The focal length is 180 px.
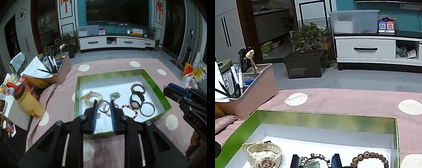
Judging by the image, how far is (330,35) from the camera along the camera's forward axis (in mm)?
1988

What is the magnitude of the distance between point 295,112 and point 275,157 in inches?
3.54

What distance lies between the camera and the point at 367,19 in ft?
5.37

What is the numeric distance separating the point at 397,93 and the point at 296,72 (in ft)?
4.86

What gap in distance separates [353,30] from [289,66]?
0.73m

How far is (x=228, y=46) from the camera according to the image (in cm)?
269.5

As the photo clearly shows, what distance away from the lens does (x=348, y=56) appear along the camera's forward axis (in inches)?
72.48

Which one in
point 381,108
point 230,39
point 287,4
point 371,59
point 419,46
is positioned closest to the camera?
point 381,108

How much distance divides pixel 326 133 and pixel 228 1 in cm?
278.6

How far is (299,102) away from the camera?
517 mm

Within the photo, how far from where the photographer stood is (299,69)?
187.3 centimetres

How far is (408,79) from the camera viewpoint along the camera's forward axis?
5.191 feet

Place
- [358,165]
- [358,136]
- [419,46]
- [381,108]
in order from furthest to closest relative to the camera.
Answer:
[419,46], [381,108], [358,136], [358,165]

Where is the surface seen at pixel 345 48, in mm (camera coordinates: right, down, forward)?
(274, -360, 1812)

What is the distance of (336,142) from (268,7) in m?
4.24

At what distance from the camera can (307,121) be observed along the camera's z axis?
33.4 cm

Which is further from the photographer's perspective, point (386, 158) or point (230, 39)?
point (230, 39)

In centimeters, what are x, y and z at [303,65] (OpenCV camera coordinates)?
(-15.0, -18.7, 184.0)

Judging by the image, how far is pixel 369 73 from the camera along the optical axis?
1806mm

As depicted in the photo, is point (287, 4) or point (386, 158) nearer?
point (386, 158)

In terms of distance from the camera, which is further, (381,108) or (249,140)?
(381,108)

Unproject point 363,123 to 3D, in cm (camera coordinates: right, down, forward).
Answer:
(7.8, 6.6, 30.0)

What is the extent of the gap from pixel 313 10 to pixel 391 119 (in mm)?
1999
